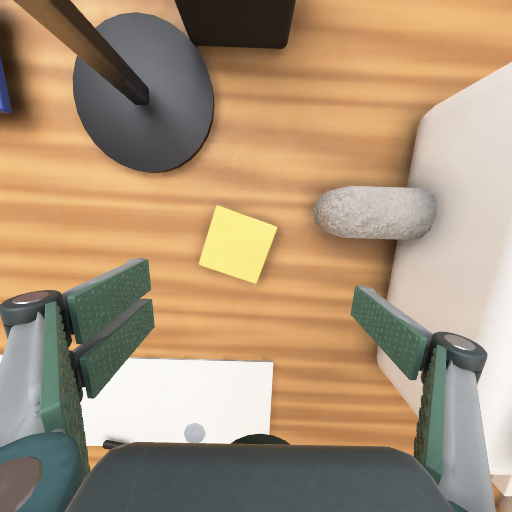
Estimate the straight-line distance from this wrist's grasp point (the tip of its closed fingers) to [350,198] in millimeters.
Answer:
180

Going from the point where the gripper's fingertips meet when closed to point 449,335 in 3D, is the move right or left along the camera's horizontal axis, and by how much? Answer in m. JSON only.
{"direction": "right", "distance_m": 0.100}

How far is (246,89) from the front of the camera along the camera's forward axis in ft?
0.972

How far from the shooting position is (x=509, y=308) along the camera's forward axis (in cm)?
18.6

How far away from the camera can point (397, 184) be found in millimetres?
325

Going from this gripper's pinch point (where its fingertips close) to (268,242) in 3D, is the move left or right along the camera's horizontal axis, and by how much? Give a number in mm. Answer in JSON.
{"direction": "right", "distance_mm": 22}

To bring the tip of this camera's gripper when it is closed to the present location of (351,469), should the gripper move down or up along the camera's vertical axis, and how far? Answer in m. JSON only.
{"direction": "up", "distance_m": 0.015}

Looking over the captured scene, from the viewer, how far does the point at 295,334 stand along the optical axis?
15.04 inches

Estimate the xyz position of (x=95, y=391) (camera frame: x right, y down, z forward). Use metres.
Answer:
(-0.087, 0.073, 0.114)

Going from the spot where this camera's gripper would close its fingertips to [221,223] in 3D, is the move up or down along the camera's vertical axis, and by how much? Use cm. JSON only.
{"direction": "up", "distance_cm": 8.4}

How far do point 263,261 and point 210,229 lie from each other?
9.7 cm

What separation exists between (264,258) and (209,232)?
0.095m

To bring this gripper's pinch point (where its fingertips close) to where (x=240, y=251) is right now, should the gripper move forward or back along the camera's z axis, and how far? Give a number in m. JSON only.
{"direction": "forward", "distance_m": 0.160}

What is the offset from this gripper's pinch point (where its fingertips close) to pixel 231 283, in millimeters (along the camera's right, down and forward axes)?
(-39, 13, 188)

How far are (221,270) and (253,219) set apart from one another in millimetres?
96

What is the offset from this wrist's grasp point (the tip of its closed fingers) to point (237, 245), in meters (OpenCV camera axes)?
(-0.027, -0.051, 0.158)

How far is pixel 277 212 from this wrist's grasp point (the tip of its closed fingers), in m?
0.195

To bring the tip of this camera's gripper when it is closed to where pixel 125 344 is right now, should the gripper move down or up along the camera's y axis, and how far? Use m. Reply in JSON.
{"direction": "down", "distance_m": 0.024}

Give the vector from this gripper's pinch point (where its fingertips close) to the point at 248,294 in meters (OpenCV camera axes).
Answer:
(-0.011, 0.033, 0.192)

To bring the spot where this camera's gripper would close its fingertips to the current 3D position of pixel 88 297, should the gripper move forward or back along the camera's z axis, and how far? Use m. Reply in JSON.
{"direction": "back", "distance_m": 0.066}
